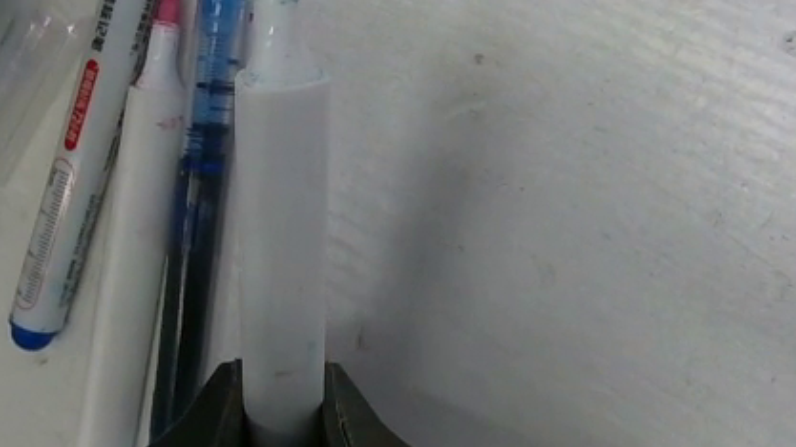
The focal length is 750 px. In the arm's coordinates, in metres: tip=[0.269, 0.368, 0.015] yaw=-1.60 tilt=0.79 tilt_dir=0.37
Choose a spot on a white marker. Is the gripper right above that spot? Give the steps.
White marker: at (283, 211)
Spot straight below the gripper: (290, 345)
Error right in the picture ~ 0.018 m
Error up in the picture ~ 0.032 m
Picture right, in the arm's axes = (cos(yaw), sin(yaw)) = (cos(-1.60), sin(-1.60)) = (-0.029, -1.000)
Picture up, in the arm's axes = (-sin(yaw), cos(yaw)) = (1.000, -0.029)
Move = error right * picture right + error up * picture up = 0.018 * (-0.029, -1.000) + 0.032 * (1.000, -0.029) = (0.031, -0.019) m
New position = tip + move = (0.269, 0.368) + (0.031, -0.019) = (0.300, 0.349) m
Length of the move = sqrt(0.031**2 + (-0.019)**2) = 0.036 m
Lined up (within 0.02 m)? 0.036 >= 0.02, so no
